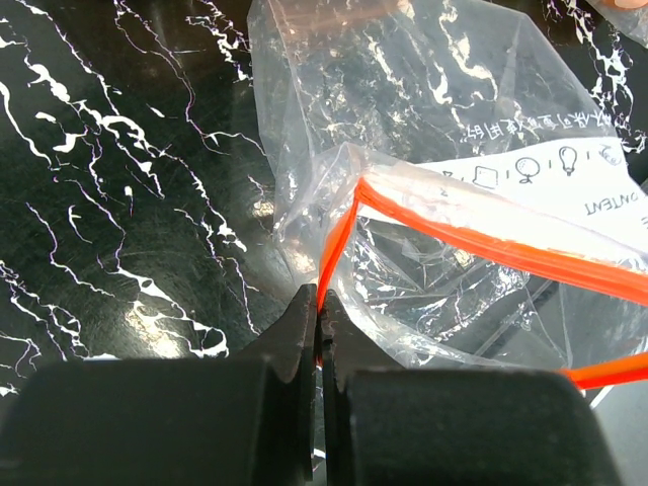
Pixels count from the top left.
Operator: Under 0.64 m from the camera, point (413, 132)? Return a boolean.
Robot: true
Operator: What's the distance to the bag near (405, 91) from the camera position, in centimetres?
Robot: 33.3 cm
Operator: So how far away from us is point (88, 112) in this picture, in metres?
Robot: 0.265 m
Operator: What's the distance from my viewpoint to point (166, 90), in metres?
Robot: 0.279 m
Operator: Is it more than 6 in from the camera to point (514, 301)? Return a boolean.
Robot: true
